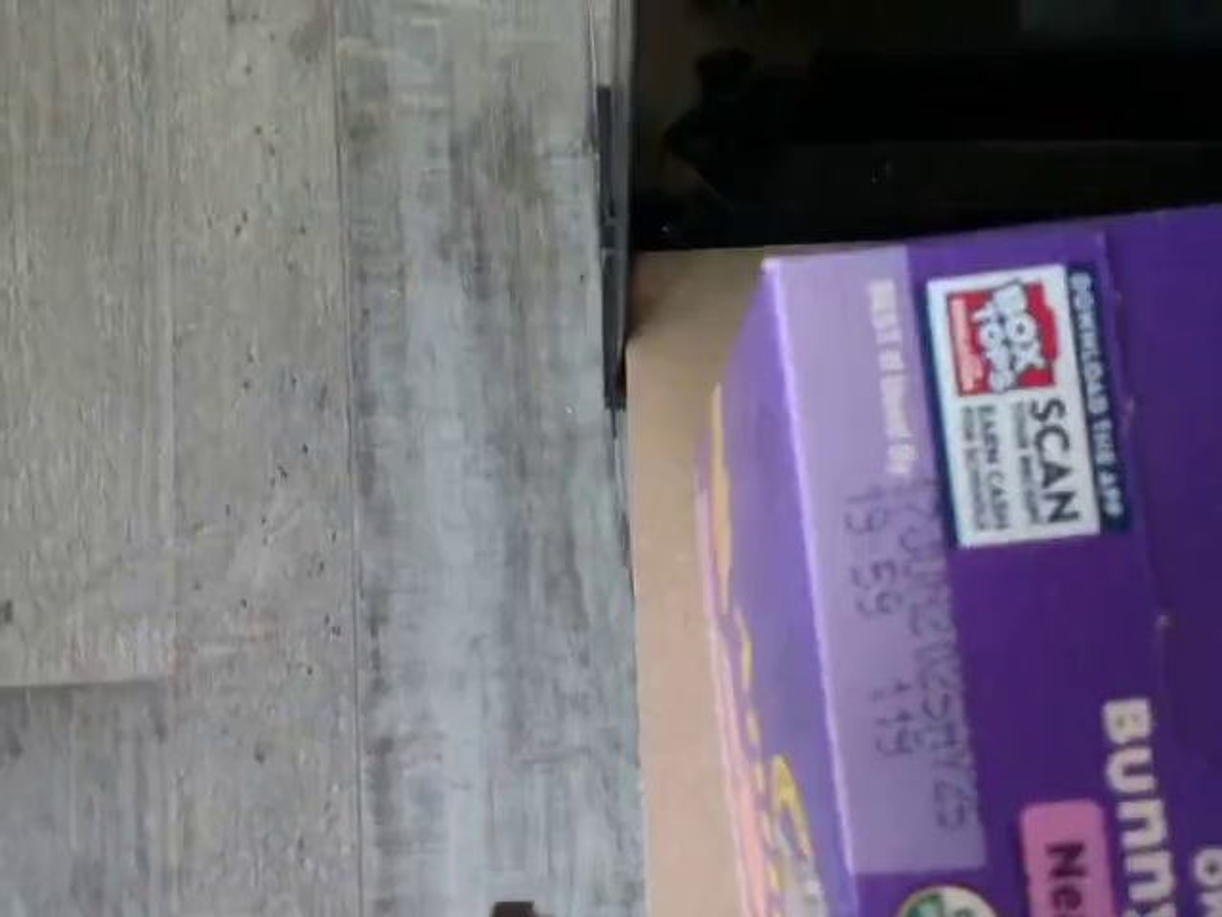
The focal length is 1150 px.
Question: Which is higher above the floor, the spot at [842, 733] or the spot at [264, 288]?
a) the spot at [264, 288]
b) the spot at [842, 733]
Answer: b

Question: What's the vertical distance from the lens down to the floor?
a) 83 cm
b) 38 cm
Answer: b

